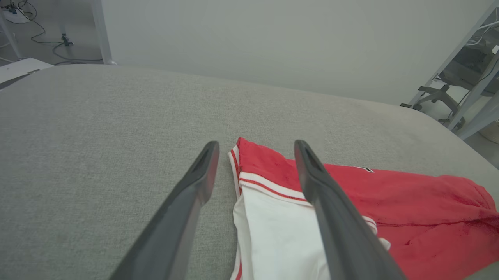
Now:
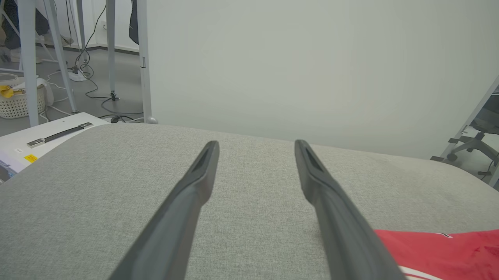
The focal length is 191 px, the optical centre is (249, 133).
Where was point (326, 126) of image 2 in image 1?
[305, 70]
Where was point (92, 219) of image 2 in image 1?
[50, 164]
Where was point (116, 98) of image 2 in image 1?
[69, 43]
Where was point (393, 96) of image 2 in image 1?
[374, 39]
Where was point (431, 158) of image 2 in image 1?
[400, 104]
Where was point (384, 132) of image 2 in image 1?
[360, 77]
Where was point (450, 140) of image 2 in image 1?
[419, 88]
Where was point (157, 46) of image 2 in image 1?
out of view
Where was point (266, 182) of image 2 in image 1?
[243, 123]
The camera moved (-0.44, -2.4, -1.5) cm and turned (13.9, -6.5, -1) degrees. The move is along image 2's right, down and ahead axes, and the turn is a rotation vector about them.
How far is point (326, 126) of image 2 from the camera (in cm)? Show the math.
Same point in image 1: (305, 70)
Lens distortion: small
With the camera's turn undone = (305, 70) rotated by (-13.9, 6.5, 1) degrees = (327, 118)
Disparity in y = 118 - 126 = -8 px, too small to triangulate
Depth ~ 61.4 cm
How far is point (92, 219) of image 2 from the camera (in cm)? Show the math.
Same point in image 1: (50, 164)
Lens distortion: too large to triangulate
Depth ~ 20.9 cm
